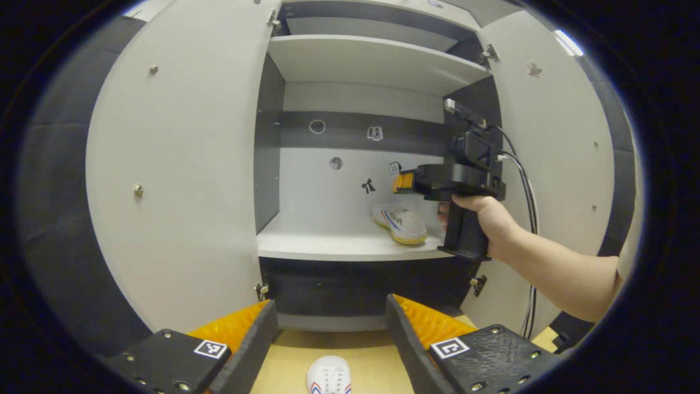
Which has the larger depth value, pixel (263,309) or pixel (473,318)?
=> pixel (473,318)
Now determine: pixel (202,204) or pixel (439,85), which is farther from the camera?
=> pixel (439,85)
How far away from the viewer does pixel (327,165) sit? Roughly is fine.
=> about 0.56 m
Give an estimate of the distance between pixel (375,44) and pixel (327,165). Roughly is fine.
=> about 0.37 m
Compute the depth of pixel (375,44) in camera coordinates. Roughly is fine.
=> about 0.32 m
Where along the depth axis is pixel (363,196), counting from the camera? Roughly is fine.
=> about 0.59 m
